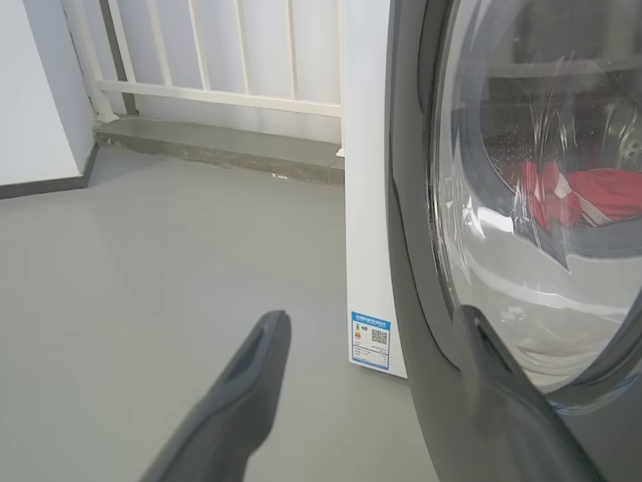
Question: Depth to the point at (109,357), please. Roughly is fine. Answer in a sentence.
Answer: In this image, the depth of the point at (109,357) is roughly 76 cm.

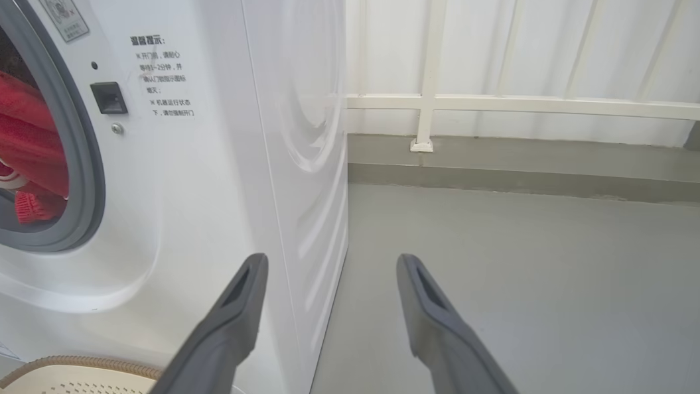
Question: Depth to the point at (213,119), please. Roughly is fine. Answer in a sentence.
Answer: In this image, the depth of the point at (213,119) is roughly 19 cm.

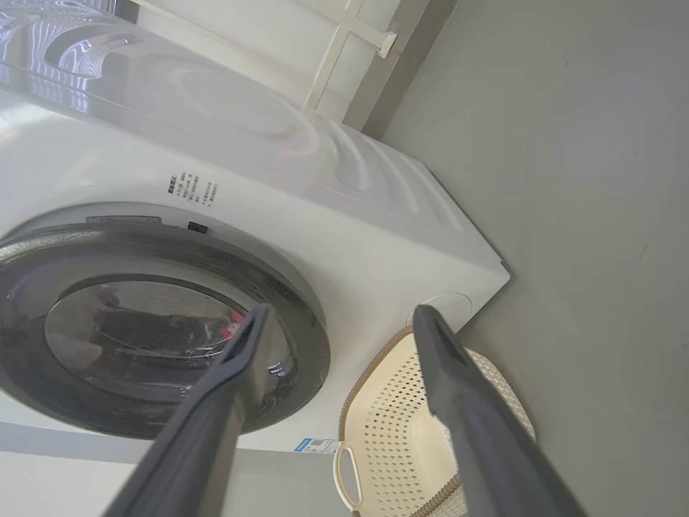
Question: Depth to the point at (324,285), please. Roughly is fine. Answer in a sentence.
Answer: In this image, the depth of the point at (324,285) is roughly 46 cm.

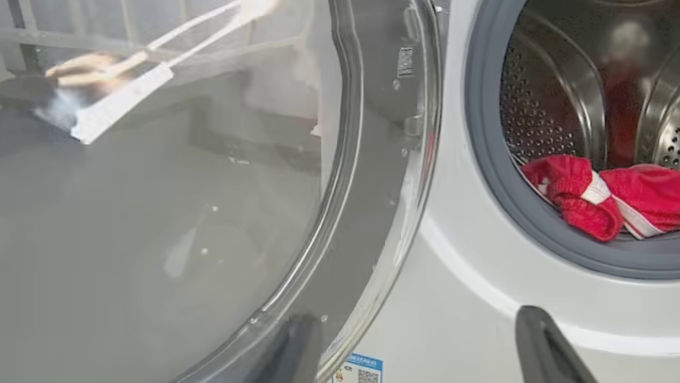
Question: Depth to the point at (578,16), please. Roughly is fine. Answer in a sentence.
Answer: In this image, the depth of the point at (578,16) is roughly 61 cm.

